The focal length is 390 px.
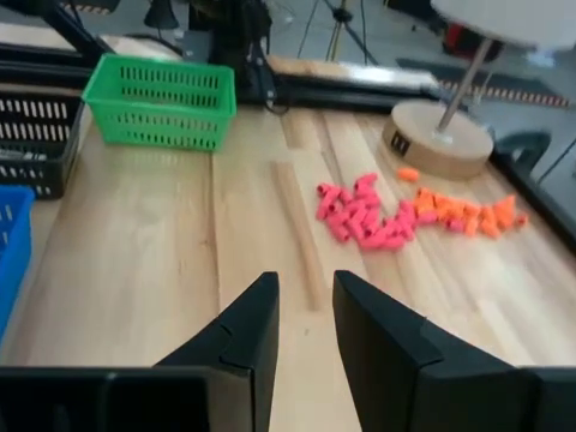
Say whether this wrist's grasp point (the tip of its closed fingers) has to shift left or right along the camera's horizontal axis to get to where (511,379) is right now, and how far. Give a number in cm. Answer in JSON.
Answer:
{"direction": "right", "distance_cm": 1.7}

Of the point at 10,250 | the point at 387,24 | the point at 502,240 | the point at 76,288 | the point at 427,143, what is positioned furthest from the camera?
the point at 387,24

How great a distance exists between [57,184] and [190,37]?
1.233 feet

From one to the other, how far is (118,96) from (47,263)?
251 mm

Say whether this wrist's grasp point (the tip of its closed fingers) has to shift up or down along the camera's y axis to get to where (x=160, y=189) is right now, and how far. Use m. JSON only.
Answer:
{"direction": "up", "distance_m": 0.046}

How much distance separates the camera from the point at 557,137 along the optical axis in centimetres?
270.8

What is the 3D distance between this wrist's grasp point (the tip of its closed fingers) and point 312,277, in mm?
234

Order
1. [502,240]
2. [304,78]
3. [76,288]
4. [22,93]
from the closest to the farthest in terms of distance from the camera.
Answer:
[76,288], [22,93], [502,240], [304,78]

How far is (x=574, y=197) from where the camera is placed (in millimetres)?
2152

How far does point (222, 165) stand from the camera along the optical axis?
0.430m

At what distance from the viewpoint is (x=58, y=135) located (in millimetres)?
390

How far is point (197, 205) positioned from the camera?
377 millimetres

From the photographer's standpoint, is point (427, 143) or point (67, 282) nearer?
point (67, 282)

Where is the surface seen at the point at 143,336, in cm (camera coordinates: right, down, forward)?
(-10.2, 8.5, 27.1)

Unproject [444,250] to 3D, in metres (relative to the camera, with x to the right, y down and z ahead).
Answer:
(0.159, 0.035, 0.400)

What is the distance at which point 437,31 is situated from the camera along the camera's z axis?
3.787 meters

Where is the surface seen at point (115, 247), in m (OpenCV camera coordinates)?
(-0.144, 0.027, 0.320)

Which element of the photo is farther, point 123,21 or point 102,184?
point 123,21

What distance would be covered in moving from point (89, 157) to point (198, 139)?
114 millimetres

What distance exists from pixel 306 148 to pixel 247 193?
0.123 metres

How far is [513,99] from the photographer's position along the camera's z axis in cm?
305.5

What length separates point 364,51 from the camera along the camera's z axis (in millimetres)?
3155

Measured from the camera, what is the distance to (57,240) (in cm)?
31.3

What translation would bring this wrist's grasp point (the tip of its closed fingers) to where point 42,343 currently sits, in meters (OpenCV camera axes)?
(-0.171, 0.066, 0.143)

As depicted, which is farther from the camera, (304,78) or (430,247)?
(304,78)

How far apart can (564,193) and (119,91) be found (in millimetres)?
2404

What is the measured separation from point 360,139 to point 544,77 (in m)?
3.899
